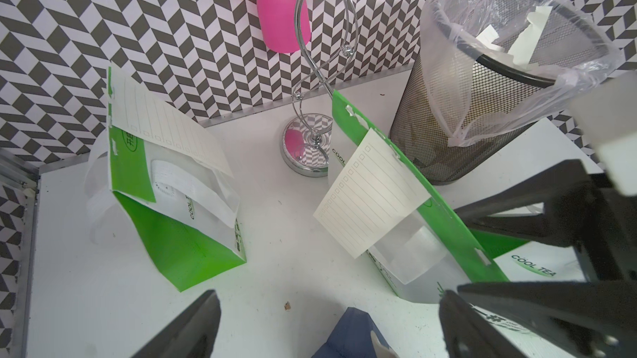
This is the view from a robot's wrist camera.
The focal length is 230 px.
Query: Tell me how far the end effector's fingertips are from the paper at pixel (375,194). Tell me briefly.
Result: 14.1cm.
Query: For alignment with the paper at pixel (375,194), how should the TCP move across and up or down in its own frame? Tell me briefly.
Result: The gripper should go 5.3cm right and 3.8cm down.
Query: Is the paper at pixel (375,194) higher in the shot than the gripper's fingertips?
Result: Yes.
